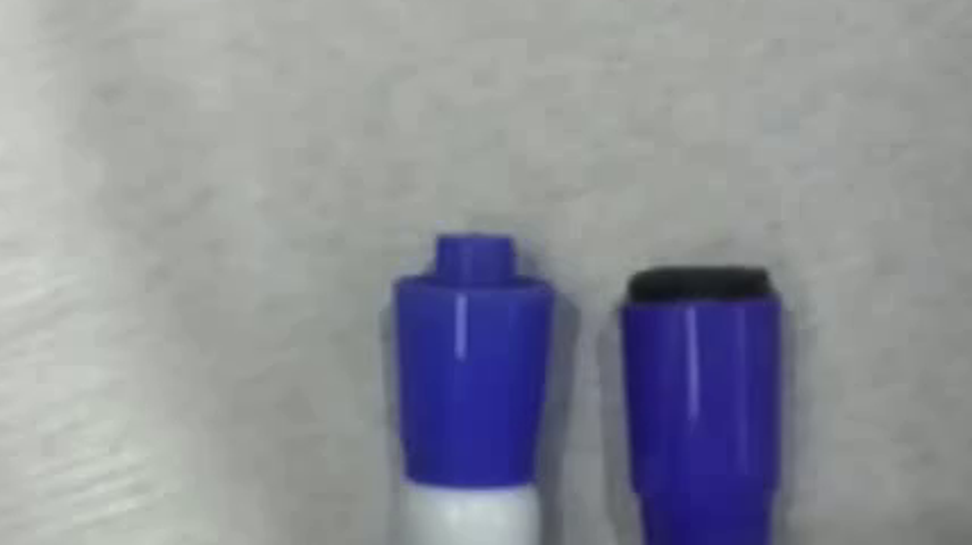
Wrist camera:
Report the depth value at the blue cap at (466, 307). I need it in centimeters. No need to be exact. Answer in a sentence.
The depth of the blue cap at (466, 307) is 18 cm.
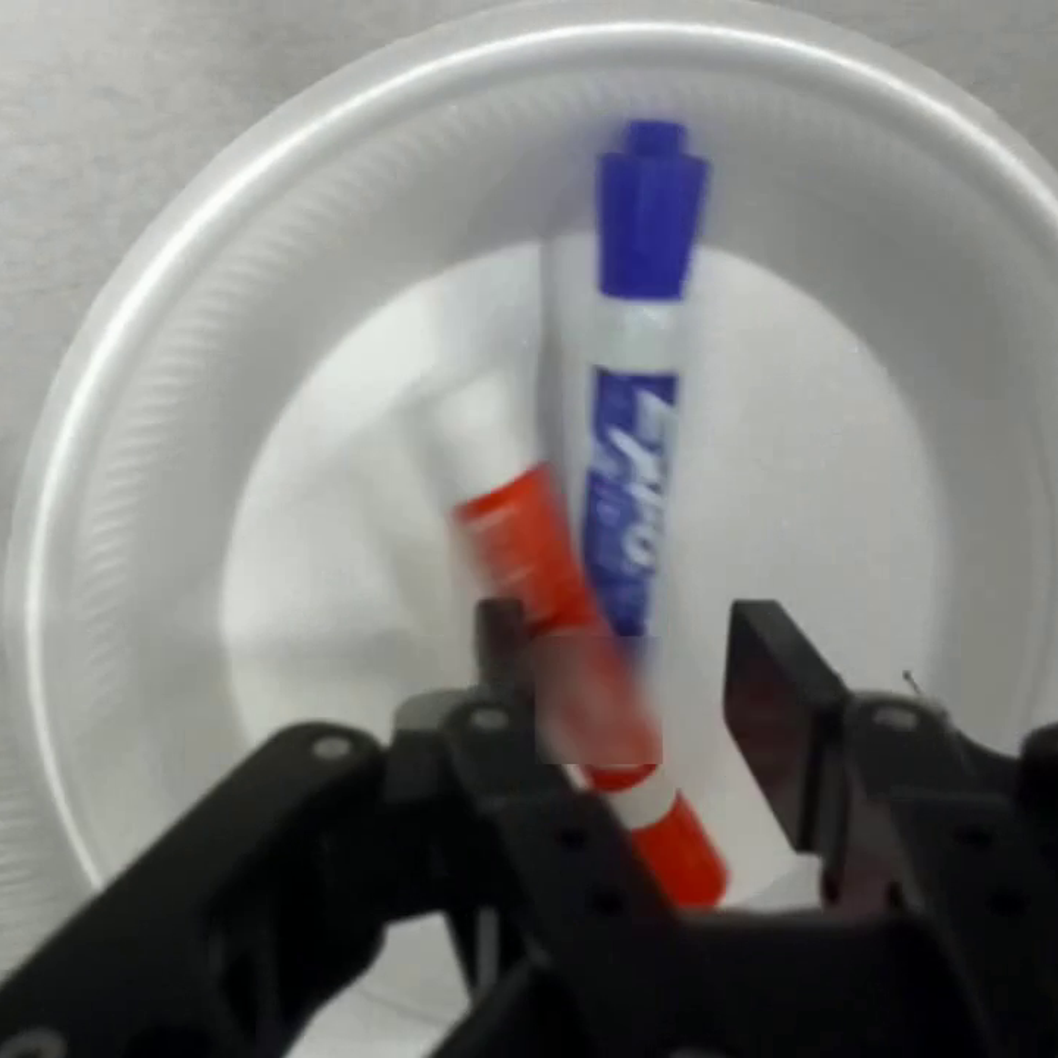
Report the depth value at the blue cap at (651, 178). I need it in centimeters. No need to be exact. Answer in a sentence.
The depth of the blue cap at (651, 178) is 17 cm.
